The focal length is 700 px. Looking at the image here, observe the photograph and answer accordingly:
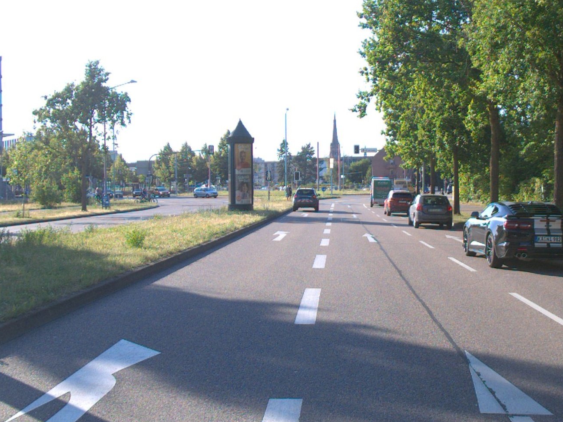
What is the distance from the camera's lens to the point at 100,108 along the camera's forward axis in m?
51.8

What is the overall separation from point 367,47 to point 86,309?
2357 centimetres

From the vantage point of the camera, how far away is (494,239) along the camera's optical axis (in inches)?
563

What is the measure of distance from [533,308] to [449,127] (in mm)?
32102

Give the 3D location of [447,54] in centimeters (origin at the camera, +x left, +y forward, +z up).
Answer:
(-698, 2902, 631)

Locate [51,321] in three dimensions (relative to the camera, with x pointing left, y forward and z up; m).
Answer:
(2.64, 8.27, -1.20)

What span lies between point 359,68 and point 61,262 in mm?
20807

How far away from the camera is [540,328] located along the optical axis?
26.0 ft

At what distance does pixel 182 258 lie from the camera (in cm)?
1517

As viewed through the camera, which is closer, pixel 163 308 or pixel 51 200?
pixel 163 308

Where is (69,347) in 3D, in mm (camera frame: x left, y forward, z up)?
(2061, 7006, -1262)

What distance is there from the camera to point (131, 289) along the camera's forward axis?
36.0 ft

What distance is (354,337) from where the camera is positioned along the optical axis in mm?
7449

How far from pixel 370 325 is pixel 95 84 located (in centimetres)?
4895

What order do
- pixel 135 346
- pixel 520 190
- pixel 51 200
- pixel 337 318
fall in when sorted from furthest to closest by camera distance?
pixel 51 200
pixel 520 190
pixel 337 318
pixel 135 346

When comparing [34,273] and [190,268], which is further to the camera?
[190,268]

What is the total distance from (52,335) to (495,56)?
19.5 meters

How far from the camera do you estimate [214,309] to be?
361 inches

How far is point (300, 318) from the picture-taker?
28.2 ft

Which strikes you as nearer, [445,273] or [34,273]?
[34,273]

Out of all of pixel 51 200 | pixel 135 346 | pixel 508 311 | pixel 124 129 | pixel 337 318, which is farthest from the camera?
pixel 51 200

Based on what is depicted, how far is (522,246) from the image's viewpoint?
13121 mm

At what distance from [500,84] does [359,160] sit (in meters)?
53.4
